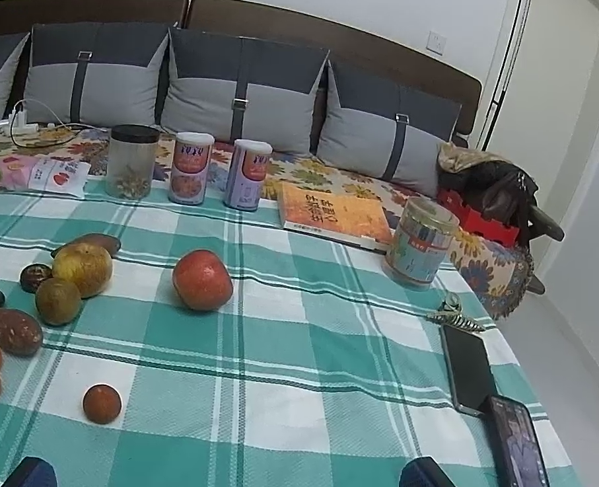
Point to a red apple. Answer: [203, 279]
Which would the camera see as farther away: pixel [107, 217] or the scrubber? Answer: No scrubber in view, so I can't say.
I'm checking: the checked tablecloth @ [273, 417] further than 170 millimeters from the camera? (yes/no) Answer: yes
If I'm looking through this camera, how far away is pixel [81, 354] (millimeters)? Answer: Close to 331 millimeters.
